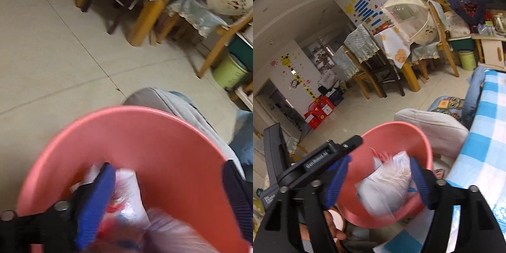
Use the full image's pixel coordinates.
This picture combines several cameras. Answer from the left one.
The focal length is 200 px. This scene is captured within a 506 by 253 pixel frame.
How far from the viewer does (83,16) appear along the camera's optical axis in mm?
1243

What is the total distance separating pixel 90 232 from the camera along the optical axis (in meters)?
0.080

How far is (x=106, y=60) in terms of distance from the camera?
1.071 metres

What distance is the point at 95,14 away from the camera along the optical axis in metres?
1.312

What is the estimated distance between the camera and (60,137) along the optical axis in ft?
0.478

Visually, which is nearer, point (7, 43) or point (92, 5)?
point (7, 43)

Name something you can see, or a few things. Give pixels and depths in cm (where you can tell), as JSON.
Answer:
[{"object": "blurred white carton", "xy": [192, 247]}, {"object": "pink bin", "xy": [139, 129], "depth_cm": 21.0}]

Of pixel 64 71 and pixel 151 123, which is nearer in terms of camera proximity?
pixel 151 123

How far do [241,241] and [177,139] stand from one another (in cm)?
13.5

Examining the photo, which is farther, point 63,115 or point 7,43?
point 7,43

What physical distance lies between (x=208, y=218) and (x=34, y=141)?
62.4 cm

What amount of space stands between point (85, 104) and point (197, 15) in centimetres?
92.1

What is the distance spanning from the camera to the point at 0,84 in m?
0.718

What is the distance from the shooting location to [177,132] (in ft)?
0.701

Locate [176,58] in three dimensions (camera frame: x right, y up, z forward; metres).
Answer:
(0.362, 0.512, 1.415)

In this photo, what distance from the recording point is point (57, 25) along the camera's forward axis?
1.080 m

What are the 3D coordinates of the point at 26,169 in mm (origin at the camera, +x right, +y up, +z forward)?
(-337, -144, 601)

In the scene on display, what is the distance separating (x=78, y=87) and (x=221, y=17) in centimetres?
100.5
